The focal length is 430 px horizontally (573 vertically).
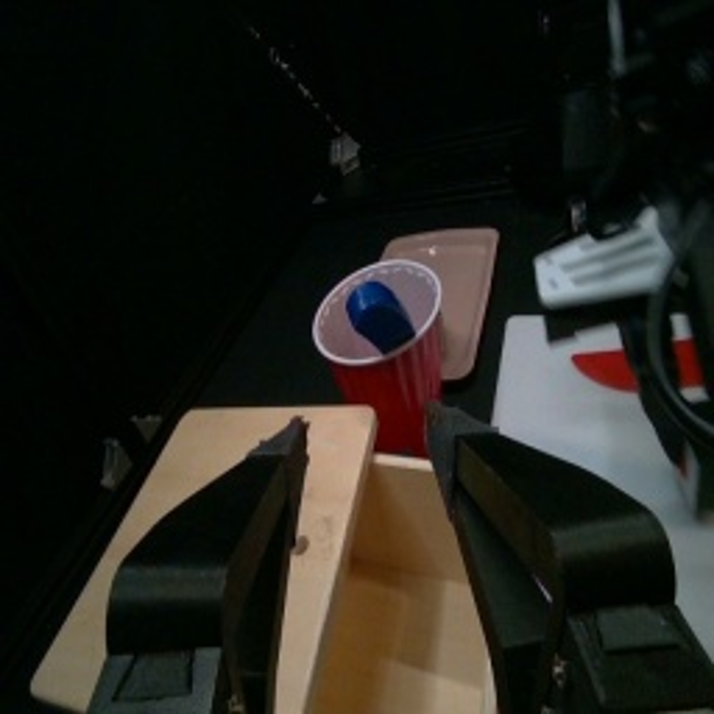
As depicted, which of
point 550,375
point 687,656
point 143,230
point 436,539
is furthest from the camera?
point 143,230

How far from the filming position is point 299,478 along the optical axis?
0.455ft

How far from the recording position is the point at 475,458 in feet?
0.35

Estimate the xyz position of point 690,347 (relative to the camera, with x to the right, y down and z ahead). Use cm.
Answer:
(25.7, -1.0, 32.9)

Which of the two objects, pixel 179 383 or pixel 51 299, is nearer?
pixel 51 299

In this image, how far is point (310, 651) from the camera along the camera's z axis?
0.580 ft

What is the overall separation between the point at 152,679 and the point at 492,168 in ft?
2.10

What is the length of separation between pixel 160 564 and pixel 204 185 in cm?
52.1

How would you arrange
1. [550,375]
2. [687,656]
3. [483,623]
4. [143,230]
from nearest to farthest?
[687,656], [483,623], [550,375], [143,230]

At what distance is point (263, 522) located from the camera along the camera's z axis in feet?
0.31

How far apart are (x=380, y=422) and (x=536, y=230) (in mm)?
308

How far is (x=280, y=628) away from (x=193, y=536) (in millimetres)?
39

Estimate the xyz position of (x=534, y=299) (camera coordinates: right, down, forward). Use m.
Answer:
(0.176, -0.049, 0.427)

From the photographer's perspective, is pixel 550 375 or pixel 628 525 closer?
pixel 628 525

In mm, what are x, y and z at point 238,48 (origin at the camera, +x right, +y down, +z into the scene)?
(-160, -318, 573)

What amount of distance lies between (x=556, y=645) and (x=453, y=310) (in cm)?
39.0

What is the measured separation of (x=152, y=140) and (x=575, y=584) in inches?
20.36

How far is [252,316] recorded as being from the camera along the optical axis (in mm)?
585

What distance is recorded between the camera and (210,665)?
0.07 m

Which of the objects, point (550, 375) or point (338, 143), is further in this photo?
point (338, 143)

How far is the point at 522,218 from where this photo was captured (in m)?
0.52

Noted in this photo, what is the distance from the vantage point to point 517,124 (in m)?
0.67

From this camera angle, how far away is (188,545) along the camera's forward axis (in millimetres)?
78
